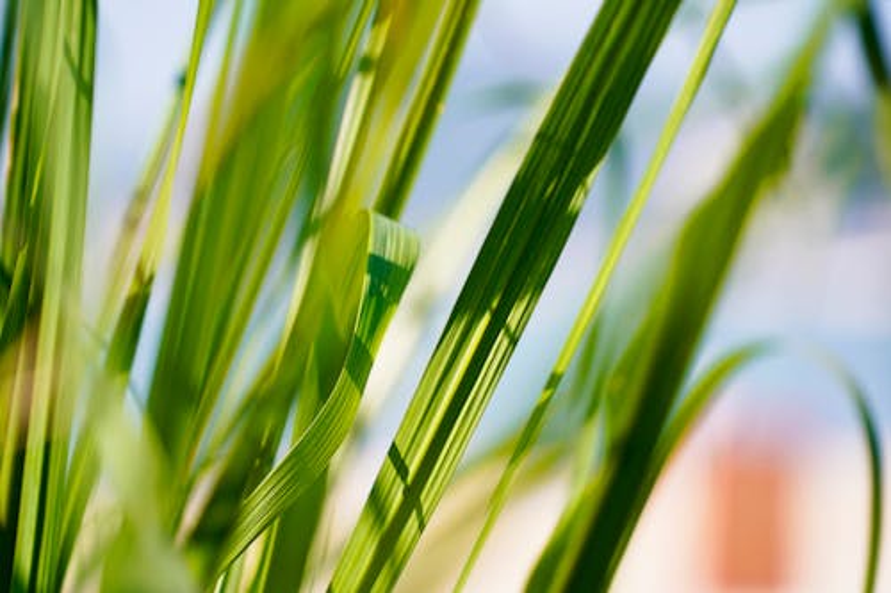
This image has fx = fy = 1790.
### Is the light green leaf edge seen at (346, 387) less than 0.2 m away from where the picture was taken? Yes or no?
no

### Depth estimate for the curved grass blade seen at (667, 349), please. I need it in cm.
approx. 48.0 cm

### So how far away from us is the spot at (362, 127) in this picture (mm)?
approx. 515 mm

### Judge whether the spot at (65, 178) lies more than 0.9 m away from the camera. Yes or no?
no

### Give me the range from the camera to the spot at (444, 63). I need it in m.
approx. 0.538 m

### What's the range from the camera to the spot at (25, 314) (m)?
approx. 0.469 m

